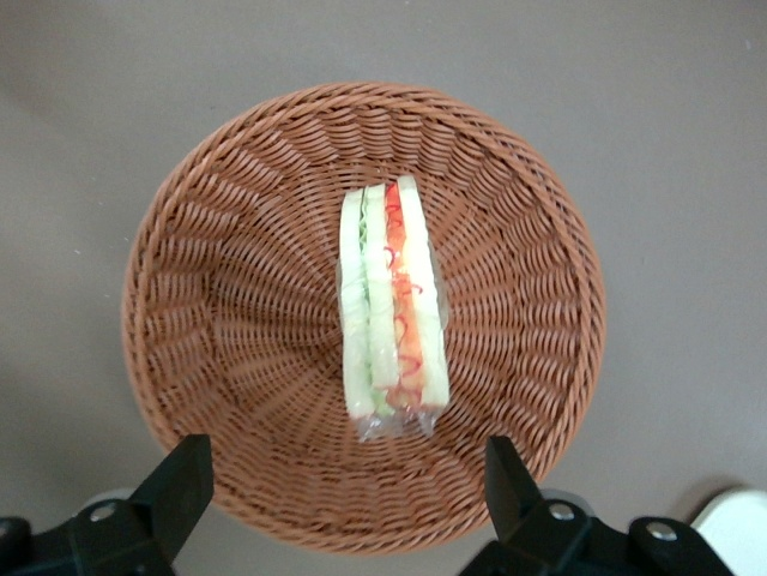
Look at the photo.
- basket (x, y): (228, 299)
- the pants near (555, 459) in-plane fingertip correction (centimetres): not in view
- the sandwich near (391, 306) left-right relation to gripper: right
